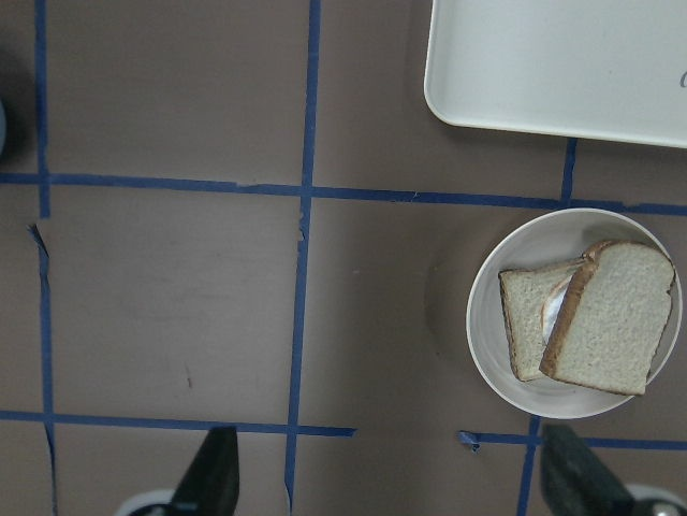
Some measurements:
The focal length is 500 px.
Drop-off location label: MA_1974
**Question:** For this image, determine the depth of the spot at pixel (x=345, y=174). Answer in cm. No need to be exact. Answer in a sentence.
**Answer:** In this image, the depth of the spot at pixel (x=345, y=174) is roughly 45 centimetres.

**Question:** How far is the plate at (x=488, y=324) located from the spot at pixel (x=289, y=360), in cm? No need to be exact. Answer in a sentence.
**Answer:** The plate at (x=488, y=324) and the spot at pixel (x=289, y=360) are 19 centimetres apart.

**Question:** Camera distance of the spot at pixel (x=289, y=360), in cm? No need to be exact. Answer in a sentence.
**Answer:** The distance from the camera to the spot at pixel (x=289, y=360) is 48 centimetres.

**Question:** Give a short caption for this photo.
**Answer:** Robot gripper above a taped grid

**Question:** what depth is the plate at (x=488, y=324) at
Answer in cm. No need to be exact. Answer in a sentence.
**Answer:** From the viewpoint of this photo, the plate at (x=488, y=324) is 47 centimetres away.

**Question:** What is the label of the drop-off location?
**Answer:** MA_1974

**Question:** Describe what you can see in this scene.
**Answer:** A brown surface is marked into a grid with blue tape. On the right, a round white dish holds two slices of bread with something pale between them, and part of a white tray shows at the top. Dark gripper fingers are visible along the bottom edge.

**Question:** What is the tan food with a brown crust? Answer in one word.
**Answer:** Bread

